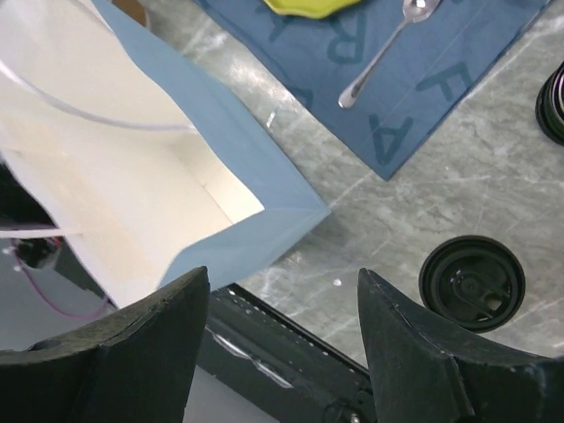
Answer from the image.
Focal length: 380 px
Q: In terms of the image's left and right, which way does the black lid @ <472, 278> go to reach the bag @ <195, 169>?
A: Left
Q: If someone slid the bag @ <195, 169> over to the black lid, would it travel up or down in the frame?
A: Down
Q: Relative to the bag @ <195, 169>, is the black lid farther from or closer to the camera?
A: Closer
